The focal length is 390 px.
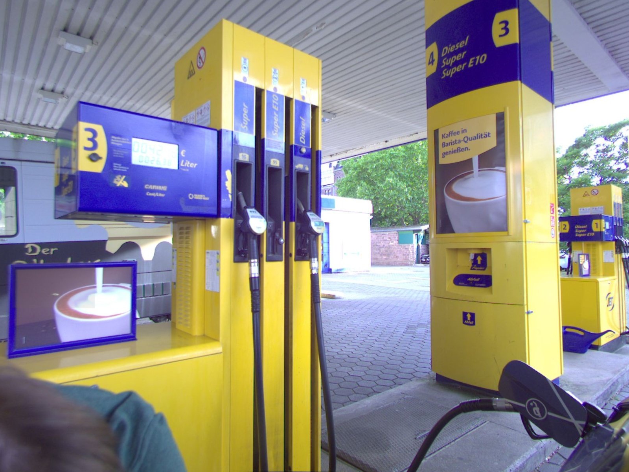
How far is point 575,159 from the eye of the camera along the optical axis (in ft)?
77.2

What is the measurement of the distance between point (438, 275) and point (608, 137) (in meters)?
26.2

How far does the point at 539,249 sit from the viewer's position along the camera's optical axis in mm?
3505

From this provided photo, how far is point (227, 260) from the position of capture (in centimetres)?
2179

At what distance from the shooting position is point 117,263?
16.0 feet

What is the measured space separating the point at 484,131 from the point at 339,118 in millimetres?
2176

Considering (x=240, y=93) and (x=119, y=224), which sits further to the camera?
(x=119, y=224)

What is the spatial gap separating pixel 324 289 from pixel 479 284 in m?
7.81

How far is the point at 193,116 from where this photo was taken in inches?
54.4

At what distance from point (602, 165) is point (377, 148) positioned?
17952mm

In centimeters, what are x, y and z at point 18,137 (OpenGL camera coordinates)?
(-345, 110, -436)

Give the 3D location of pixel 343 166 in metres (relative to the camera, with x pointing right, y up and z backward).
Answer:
(3.17, 7.48, -43.97)

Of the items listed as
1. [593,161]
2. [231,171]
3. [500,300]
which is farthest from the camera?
[593,161]

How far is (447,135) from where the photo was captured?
3.75 meters

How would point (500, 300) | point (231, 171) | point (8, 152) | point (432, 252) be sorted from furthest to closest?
point (500, 300), point (8, 152), point (432, 252), point (231, 171)

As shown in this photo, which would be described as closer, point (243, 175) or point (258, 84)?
point (258, 84)

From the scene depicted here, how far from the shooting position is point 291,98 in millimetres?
1611

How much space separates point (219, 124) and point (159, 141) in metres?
0.23

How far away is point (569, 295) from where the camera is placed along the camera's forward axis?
18.2 feet

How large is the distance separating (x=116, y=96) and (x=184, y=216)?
477 mm

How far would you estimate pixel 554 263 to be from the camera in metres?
3.73

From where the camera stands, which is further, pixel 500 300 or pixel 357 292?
pixel 357 292

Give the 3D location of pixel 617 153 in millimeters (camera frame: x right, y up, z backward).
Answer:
(19371, 5067, -25982)
